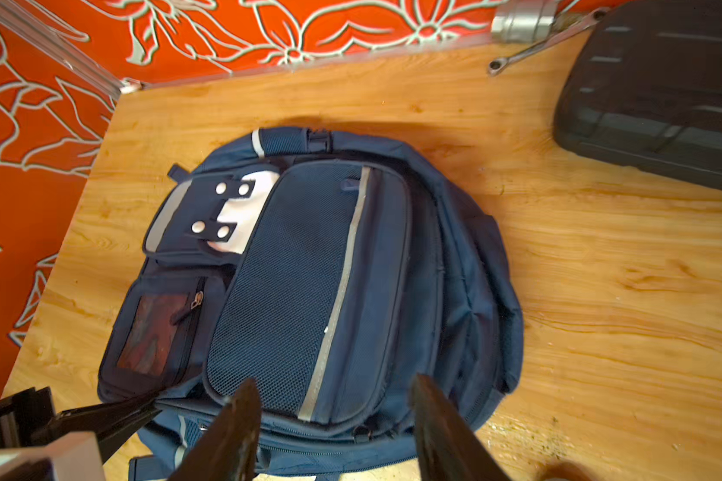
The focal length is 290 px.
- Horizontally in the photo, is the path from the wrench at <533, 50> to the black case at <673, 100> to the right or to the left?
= right
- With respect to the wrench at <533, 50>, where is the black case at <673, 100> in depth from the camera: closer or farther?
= closer
